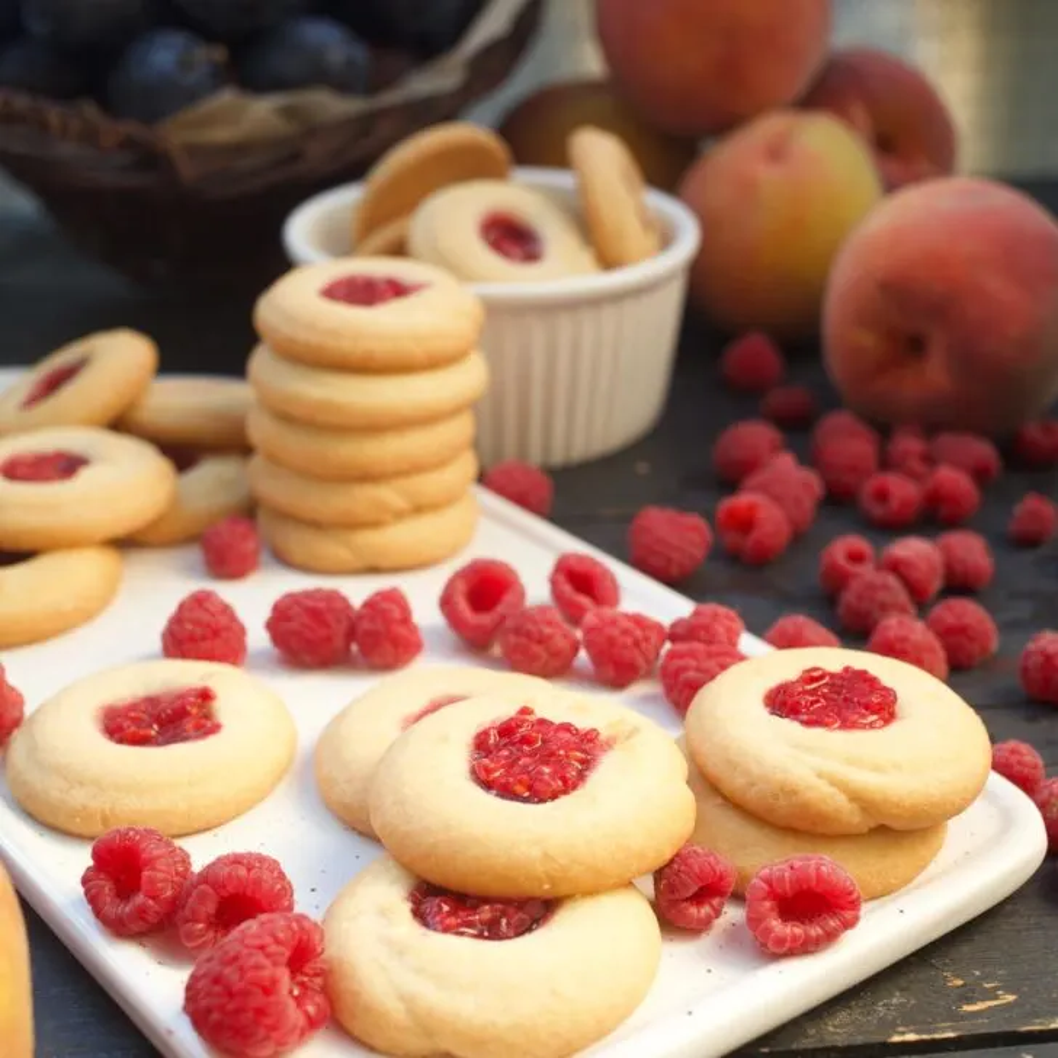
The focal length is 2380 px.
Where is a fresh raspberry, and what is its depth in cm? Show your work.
Pixel: (230, 897)
Edges: (176, 930), (281, 868)
Apparent size = sqrt((281 - 176)**2 + (930 - 868)**2) = 122 px
True size ~ 2.0 cm
Distance = focal length * true size / apparent size = 2380 * 2.0 / 122 = 39.0 cm
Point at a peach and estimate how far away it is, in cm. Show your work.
Pixel: (776, 218)
Edges: (733, 329), (817, 114)
Apparent size = sqrt((817 - 733)**2 + (329 - 114)**2) = 231 px
True size ~ 6.3 cm
Distance = focal length * true size / apparent size = 2380 * 6.3 / 231 = 64.9 cm
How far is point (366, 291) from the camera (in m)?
0.516
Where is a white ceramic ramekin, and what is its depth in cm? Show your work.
Pixel: (557, 334)
Edges: (284, 227), (670, 381)
Apparent size = sqrt((670 - 284)**2 + (381 - 227)**2) = 416 px
True size ~ 10.2 cm
Distance = focal length * true size / apparent size = 2380 * 10.2 / 416 = 58.4 cm
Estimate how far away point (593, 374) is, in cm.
58.0
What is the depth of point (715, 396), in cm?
64.1
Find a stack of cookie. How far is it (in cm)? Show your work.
Pixel: (366, 414)
Edges: (358, 571), (372, 257)
Apparent size = sqrt((372 - 358)**2 + (571 - 257)**2) = 314 px
True size ~ 6.7 cm
Distance = focal length * true size / apparent size = 2380 * 6.7 / 314 = 50.8 cm
